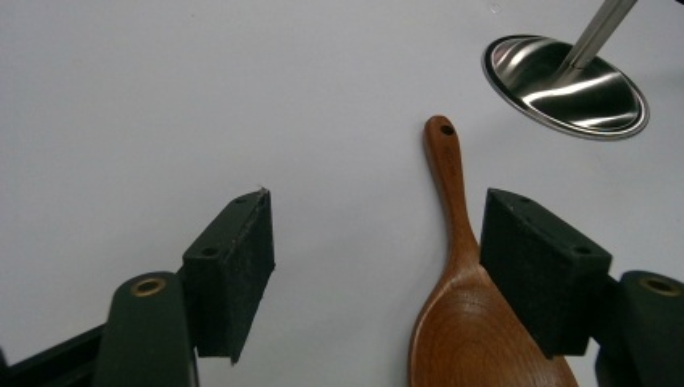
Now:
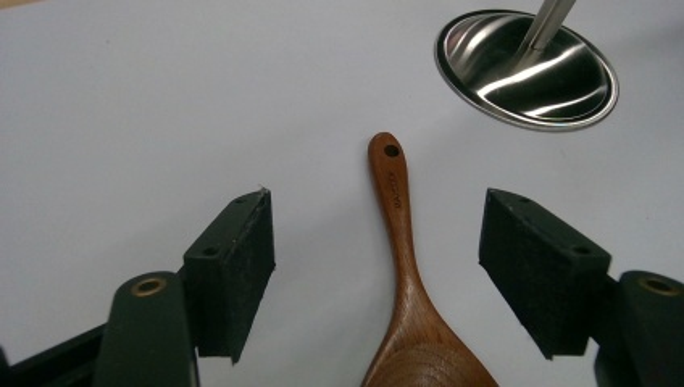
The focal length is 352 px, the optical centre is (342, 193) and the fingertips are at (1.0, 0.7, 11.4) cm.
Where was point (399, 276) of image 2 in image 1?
[453, 229]
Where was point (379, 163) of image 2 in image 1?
[436, 139]
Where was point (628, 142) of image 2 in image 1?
[659, 156]
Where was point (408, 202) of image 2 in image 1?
[461, 171]
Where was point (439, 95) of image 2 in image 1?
[486, 97]
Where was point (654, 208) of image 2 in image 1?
out of view
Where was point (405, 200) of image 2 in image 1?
[459, 170]
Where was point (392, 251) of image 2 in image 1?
[445, 212]
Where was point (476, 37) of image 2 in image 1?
[522, 52]
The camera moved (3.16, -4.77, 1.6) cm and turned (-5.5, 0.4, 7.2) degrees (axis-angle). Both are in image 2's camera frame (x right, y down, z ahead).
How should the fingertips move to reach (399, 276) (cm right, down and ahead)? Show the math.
Same point in image 1: (453, 229)
Lens distortion: small
With the camera's turn undone = (453, 229) rotated by (5.5, -0.4, -7.2) degrees = (451, 181)
Parallax in y = 181 - 276 = -95 px
Pixels from centre = 181 - 193 = -12 px
Depth = (focal length × move down - pixels from centre × move ahead) / parallax = (352 × (-4.77) - (-12) × 1.6) / (-95) = (-1679.04 - (-19.2)) / (-95) = -1659.84 / (-95) = 17.5 cm
Right of the camera = (x - centre x) × depth / focal length = (399 - 342) × 17.5 / 352 = 2.8 cm
Down from the camera = (y - centre y) × depth / focal length = (276 - 193) × 17.5 / 352 = 4.1 cm
From the fingertips = (right, down, depth) - fingertips = (2.8, 4.1, 17.5) - (1.0, 0.7, 11.4) = (1.8, 3.4, 6.1) cm
Is that point where the fingertips would close? no
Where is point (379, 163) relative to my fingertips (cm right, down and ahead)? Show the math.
Same point in image 1: (436, 139)
Lens distortion: small
With the camera's turn undone = (436, 139) rotated by (5.5, -0.4, -7.2) degrees = (426, 92)
Parallax in y = 92 - 163 = -71 px
Pixels from centre = 92 - 193 = -101 px
Depth = (focal length × move down - pixels from centre × move ahead) / parallax = (352 × (-4.77) - (-101) × 1.6) / (-71) = (-1679.04 - (-161.6)) / (-71) = -1517.44 / (-71) = 21.4 cm
Right of the camera = (x - centre x) × depth / focal length = (379 - 342) × 21.4 / 352 = 2.2 cm
Down from the camera = (y - centre y) × depth / focal length = (163 - 193) × 21.4 / 352 = -1.8 cm
From the fingertips = (right, down, depth) - fingertips = (2.2, -1.8, 21.4) - (1.0, 0.7, 11.4) = (1.2, -2.5, 10.0) cm
Is that point where the fingertips would close? no
